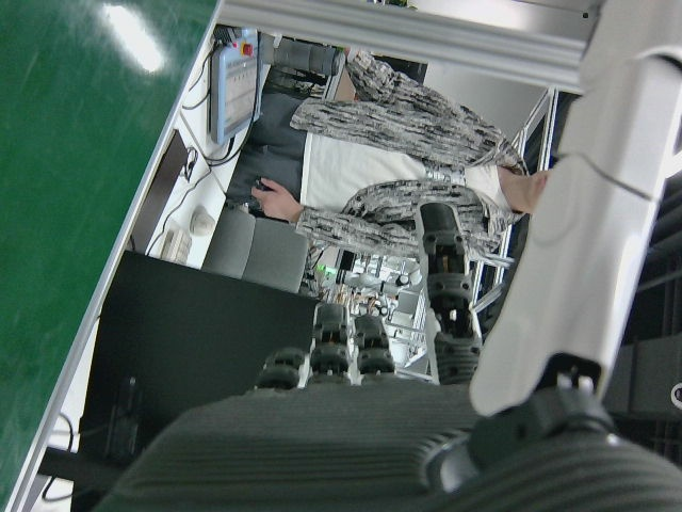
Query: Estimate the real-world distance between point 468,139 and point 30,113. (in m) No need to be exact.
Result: 1.42
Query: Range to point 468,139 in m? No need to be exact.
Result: 1.52
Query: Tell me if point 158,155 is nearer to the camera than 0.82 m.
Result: yes
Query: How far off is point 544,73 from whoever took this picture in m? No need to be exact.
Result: 0.65
